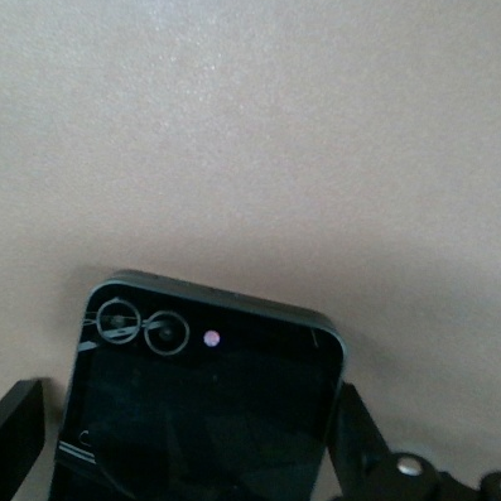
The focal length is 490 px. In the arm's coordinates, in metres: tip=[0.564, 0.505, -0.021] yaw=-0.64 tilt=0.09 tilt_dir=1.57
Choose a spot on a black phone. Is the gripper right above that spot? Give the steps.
Black phone: pixel (201, 418)
Where the gripper would land: (190, 395)
Gap right in the image ≈ 0.007 m
Gap up in the image ≈ 0.006 m, ignoring height (the point only appears below the landing spot because of the viewpoint)
Image right, in the arm's axes = (cos(yaw), sin(yaw)) = (cos(-0.64), sin(-0.64)) = (0.802, -0.597)
Image up, in the arm's axes = (-sin(yaw), cos(yaw)) = (0.597, 0.802)
Move = gap right * image right + gap up * image up = 0.007 * (0.802, -0.597) + 0.006 * (0.597, 0.802) = (0.009, 0.001) m
New position = tip + move = (0.564, 0.505) + (0.009, 0.001) = (0.573, 0.506) m
Distance to move = sqrt(0.009^2 + 0.001^2) = 0.009 m
Lined up (within 0.02 m)? 0.009 < 0.02, so yes
